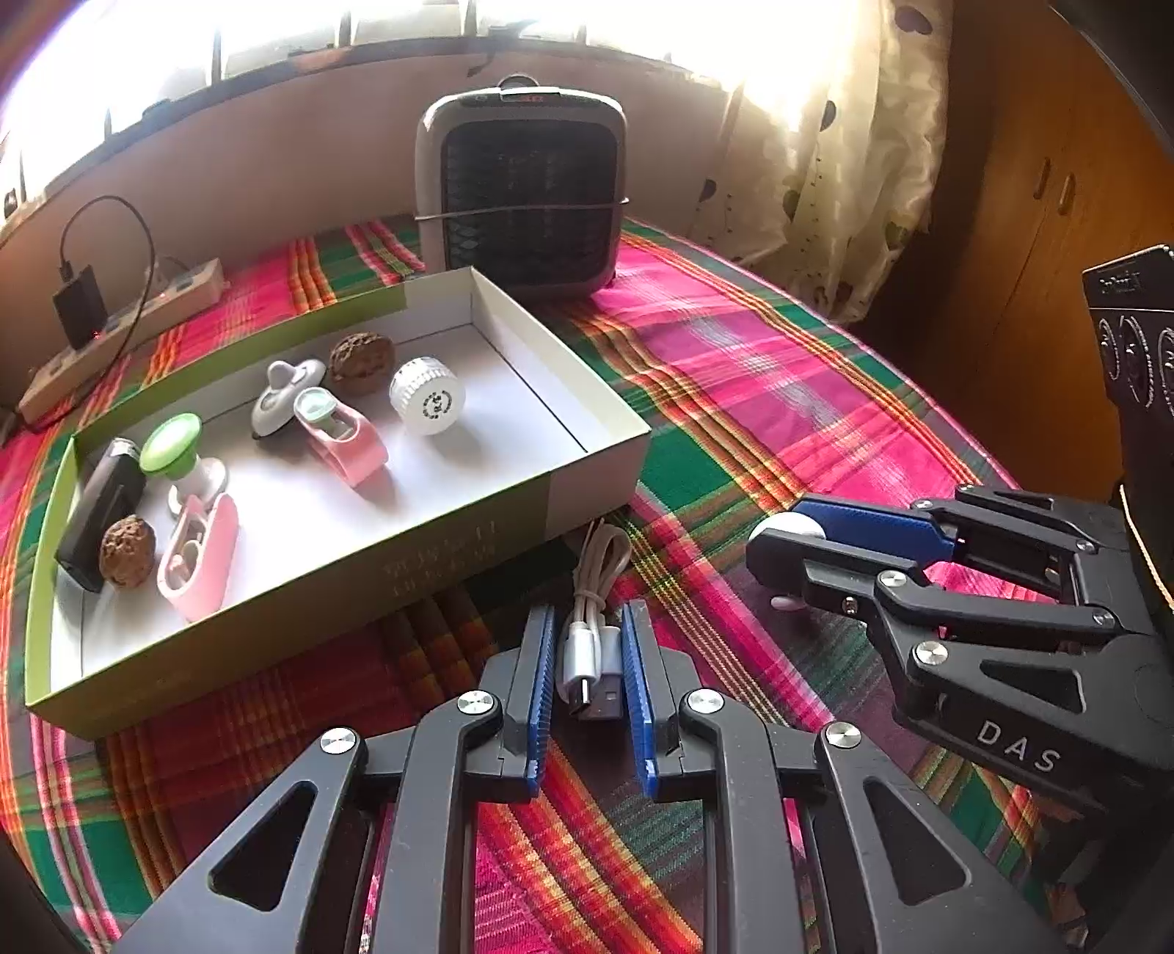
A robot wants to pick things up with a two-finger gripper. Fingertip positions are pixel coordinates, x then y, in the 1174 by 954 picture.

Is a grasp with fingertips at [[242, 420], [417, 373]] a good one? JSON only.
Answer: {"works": true}

